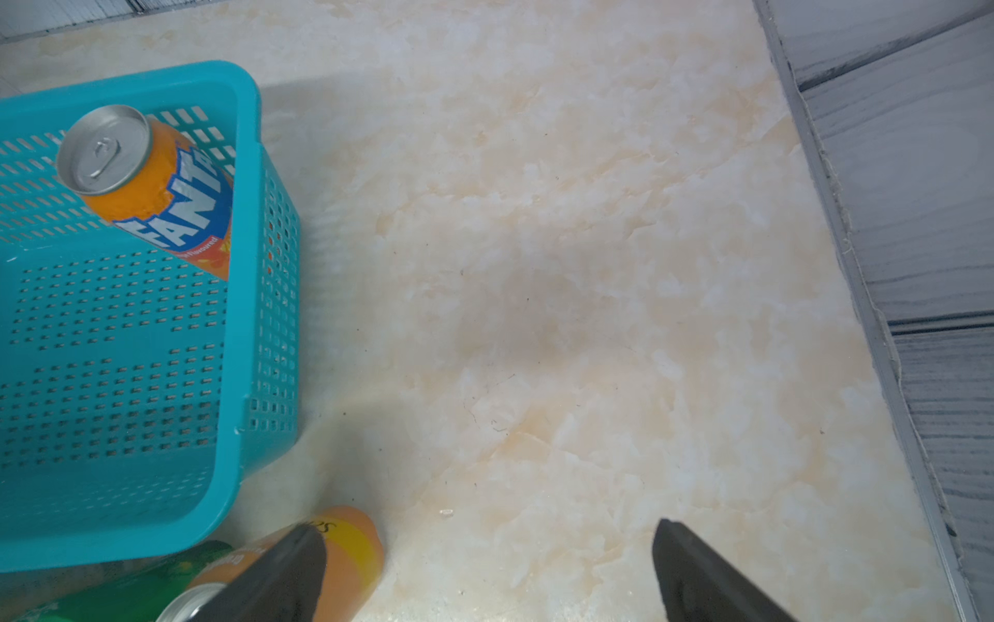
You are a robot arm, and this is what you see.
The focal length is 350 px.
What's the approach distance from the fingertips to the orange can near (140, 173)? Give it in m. 0.141
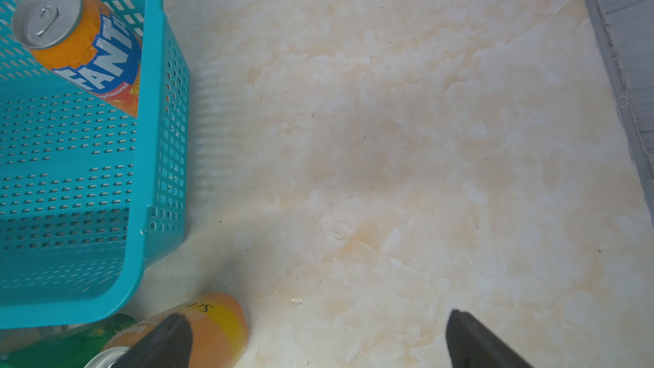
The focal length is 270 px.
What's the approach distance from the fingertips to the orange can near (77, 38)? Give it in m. 0.148
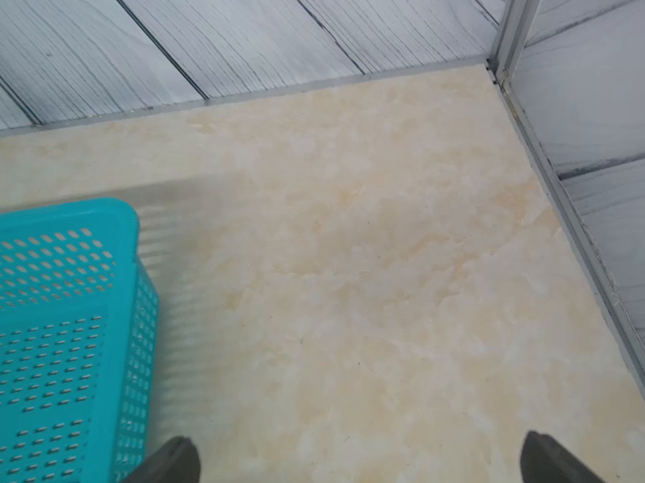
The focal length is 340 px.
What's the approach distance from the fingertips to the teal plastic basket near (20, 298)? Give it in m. 0.203
